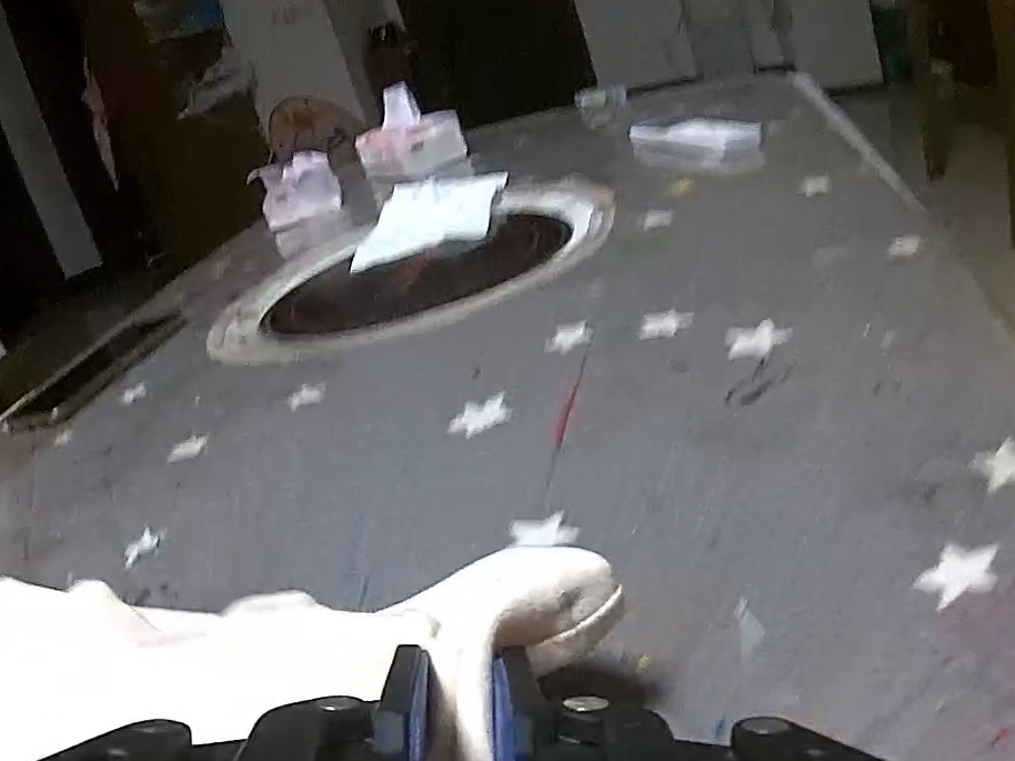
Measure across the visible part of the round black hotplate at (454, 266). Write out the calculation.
Actual span ≈ 23.2 cm
Opposite edges: (262, 322), (572, 232)
Span in pixels = √((572 - 262)² + (322 - 232)²) = 323 px
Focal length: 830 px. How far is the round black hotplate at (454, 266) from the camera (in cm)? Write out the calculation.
Distance = focal length · actual span / span in pixels = 830 · 23.2 / 323 = 59.6 cm
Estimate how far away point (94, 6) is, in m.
3.19
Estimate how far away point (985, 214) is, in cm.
201.9
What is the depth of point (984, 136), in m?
2.62
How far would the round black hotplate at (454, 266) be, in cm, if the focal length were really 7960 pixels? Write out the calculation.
Distance = focal length · actual span / span in pixels = 7960 · 23.2 / 323 = 571.7 cm
